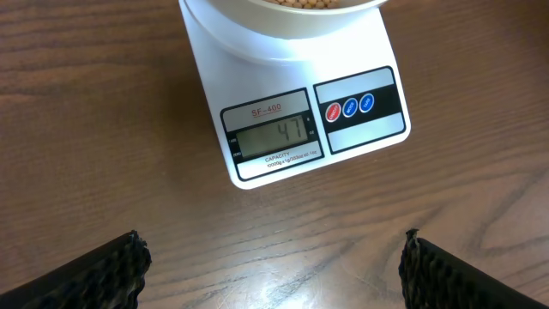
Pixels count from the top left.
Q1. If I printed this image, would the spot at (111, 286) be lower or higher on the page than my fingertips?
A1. The spot at (111, 286) is lower in the image.

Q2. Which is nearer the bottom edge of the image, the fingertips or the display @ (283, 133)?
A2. The fingertips are nearer the bottom of the image than the display @ (283, 133).

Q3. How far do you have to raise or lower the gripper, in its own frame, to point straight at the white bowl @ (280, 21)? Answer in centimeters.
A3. Move 7.1 centimeters up.

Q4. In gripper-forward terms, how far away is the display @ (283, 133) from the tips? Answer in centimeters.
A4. 12.4 centimeters forward.

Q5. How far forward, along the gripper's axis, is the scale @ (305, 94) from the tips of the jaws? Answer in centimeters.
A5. 13.8 centimeters ahead.

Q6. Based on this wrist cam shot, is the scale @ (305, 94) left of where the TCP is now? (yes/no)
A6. No

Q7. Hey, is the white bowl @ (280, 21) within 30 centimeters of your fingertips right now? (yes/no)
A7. Yes

